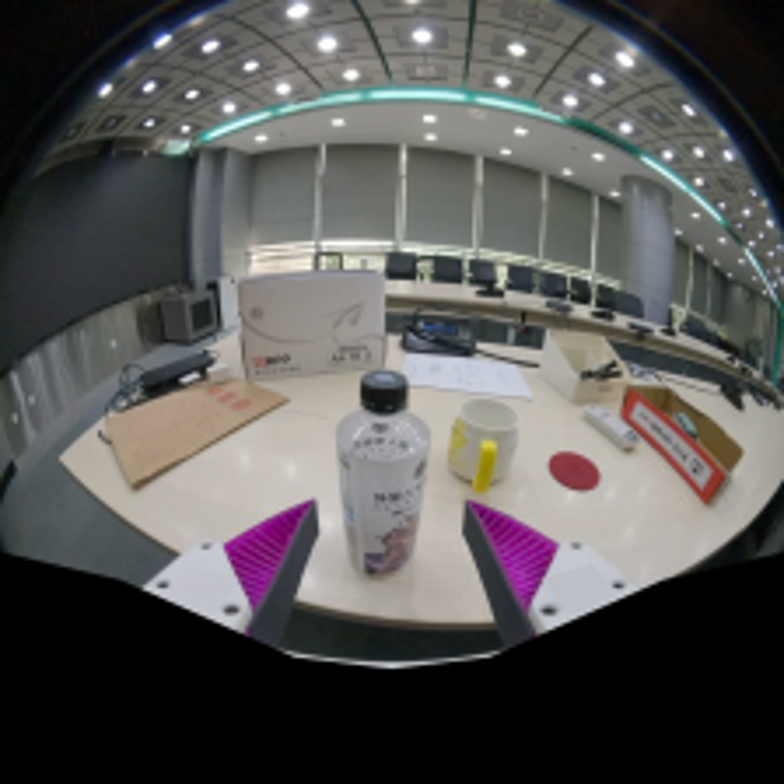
how wide would u say the small bottle is
Roughly is fine. -> about 6 cm
From the camera, how far is the small bottle? Roughly is fine. -> about 19 cm
